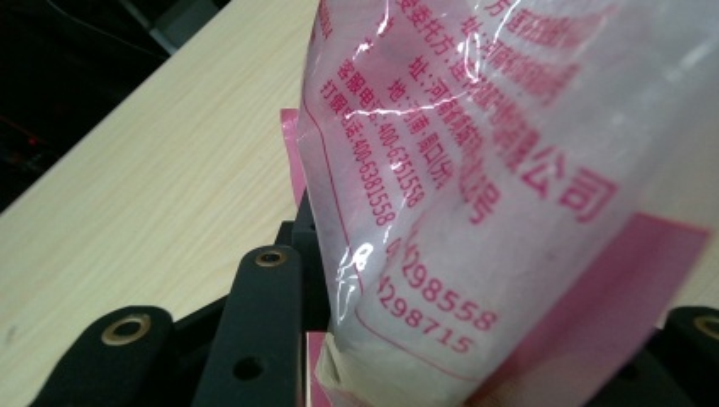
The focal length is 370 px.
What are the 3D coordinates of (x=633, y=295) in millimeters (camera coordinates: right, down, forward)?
(38, 13, 50)

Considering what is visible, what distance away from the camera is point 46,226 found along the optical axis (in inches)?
13.68

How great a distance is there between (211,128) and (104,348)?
27.5cm

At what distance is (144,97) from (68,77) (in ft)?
3.87

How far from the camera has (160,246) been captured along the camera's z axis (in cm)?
25.2

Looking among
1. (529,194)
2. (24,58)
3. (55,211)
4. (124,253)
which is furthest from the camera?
(24,58)

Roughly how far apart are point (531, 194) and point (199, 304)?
0.674ft

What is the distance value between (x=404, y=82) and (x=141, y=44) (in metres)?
1.82

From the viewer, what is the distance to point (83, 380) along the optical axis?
5.1 centimetres

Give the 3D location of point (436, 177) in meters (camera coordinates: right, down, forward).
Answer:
(0.016, -0.005, 0.077)

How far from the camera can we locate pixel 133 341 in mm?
58

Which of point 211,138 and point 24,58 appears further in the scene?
point 24,58

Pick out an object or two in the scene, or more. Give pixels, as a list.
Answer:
- bag (511, 170)

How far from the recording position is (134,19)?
1339 millimetres

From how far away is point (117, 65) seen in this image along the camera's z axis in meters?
1.61

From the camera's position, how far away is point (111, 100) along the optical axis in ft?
4.46

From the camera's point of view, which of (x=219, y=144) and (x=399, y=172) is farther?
(x=219, y=144)

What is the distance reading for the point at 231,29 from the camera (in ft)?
1.30
